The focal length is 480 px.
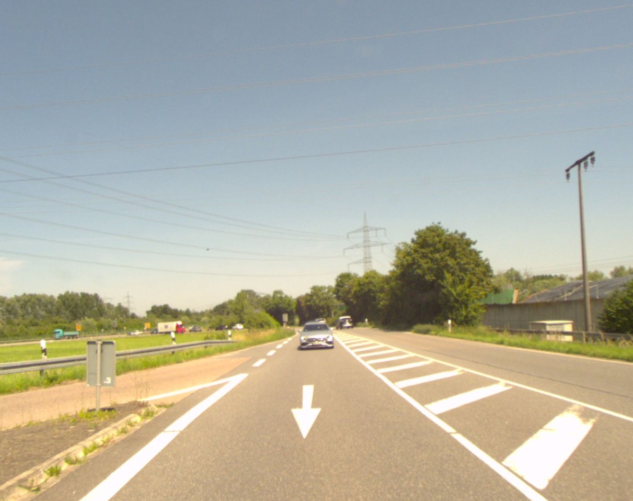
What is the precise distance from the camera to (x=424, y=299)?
135 ft

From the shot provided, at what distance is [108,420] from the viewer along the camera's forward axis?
728cm

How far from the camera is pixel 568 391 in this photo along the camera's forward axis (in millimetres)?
9492

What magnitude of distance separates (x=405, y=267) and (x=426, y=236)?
331 centimetres

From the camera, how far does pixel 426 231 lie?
4155 centimetres

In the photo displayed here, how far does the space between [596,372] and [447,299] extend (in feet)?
79.7

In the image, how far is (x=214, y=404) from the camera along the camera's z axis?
9.29m

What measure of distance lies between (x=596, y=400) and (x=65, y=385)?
553 inches

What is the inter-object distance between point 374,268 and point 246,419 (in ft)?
198

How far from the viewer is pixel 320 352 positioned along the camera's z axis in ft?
75.7

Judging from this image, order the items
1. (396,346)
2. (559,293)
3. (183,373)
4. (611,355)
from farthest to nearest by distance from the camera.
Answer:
(559,293)
(396,346)
(183,373)
(611,355)

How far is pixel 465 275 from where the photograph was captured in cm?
3687

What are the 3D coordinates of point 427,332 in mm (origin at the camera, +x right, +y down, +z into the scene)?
(7966, 5946, 34055)

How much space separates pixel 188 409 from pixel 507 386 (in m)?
6.98

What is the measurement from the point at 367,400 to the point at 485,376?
4.38 metres

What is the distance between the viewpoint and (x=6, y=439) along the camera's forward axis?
21.3 ft

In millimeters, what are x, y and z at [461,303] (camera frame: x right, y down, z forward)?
(10685, 4048, 35263)

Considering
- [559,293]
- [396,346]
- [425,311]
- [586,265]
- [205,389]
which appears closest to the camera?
[205,389]

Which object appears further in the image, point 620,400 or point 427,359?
point 427,359

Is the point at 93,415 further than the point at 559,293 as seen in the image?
No

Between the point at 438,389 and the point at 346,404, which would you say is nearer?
the point at 346,404

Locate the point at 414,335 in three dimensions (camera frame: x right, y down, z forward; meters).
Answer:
(6.95, 6.06, 33.45)

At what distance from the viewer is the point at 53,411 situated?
30.2ft
